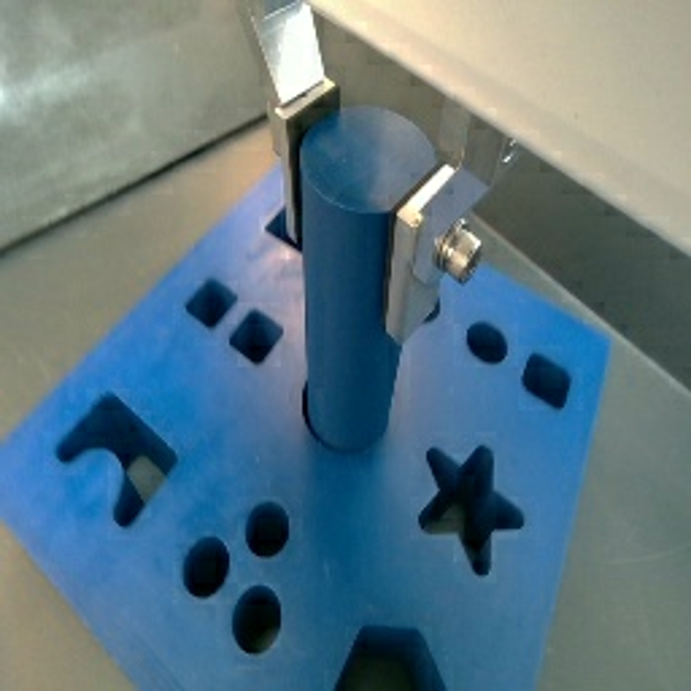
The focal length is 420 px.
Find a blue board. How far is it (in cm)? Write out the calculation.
Pixel: (511, 398)
Edges: (55, 394), (574, 512)
Apparent span = sqrt((574 - 55)^2 + (512 - 394)^2) = 532 px
Physical span ≈ 24.5 cm
Depth = focal length * physical span / apparent span = 420 * 24.5 / 532 = 19.3 cm
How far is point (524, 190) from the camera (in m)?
0.32
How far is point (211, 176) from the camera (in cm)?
36.9
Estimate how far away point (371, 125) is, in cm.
12.7
